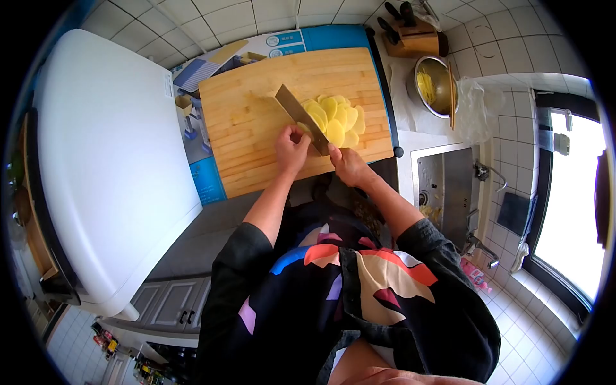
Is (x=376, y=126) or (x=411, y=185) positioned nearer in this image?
(x=376, y=126)

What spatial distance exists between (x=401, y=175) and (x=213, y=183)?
1.833ft

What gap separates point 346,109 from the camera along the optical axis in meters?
0.43

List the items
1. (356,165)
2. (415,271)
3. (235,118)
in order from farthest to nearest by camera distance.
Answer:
(235,118) > (356,165) > (415,271)

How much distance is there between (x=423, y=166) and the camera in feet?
2.61

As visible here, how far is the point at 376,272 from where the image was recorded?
0.25 metres

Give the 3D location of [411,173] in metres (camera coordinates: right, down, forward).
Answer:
(0.338, -0.085, 0.586)

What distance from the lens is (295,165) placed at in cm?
39.9

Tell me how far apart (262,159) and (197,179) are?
0.620 feet

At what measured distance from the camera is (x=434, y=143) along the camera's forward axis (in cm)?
56.5

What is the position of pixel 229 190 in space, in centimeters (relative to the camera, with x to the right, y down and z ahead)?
(-19.7, -2.2, 46.8)

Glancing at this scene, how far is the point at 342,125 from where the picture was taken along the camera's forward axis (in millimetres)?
443

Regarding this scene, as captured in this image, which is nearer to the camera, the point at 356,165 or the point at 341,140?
the point at 356,165

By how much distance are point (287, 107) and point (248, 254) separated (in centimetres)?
33.0

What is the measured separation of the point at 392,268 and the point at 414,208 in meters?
0.14

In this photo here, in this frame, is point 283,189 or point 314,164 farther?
point 314,164

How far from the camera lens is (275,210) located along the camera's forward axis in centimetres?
37.0

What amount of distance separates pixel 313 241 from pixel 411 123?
473 millimetres

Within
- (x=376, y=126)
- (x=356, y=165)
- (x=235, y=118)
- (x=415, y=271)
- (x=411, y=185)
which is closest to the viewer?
(x=415, y=271)

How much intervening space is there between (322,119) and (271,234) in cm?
27.4

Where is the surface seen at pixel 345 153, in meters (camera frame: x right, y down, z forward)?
(0.074, -0.093, 0.389)

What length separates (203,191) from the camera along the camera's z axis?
473mm

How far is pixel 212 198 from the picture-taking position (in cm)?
48.6
